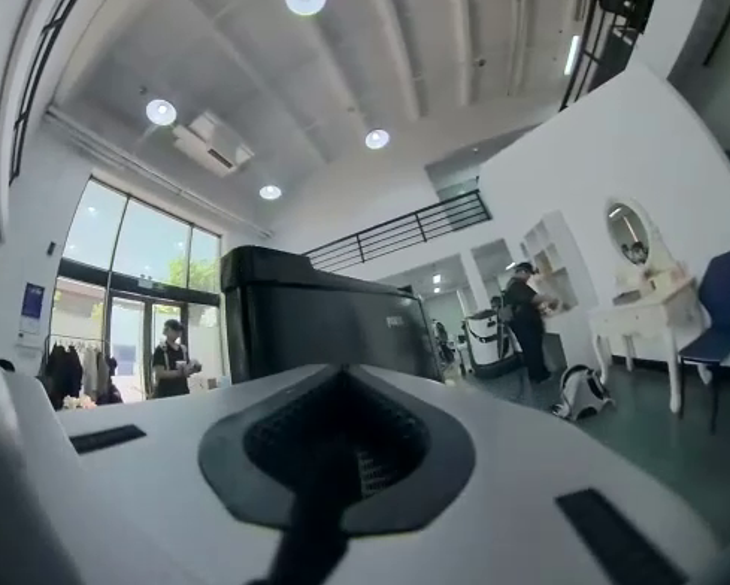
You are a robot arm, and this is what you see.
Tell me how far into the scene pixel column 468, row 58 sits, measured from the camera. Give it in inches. It's about 119.2 inches away.
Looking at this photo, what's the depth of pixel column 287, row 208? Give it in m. 5.966 meters or so.
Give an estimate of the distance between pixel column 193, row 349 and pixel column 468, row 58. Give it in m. They're about 8.488 meters apart.
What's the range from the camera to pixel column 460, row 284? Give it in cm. Roughly 489.3 centimeters.
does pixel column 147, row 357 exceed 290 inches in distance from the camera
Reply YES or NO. NO
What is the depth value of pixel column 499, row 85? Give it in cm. The camera is 364.4 centimeters from pixel column 499, row 85.
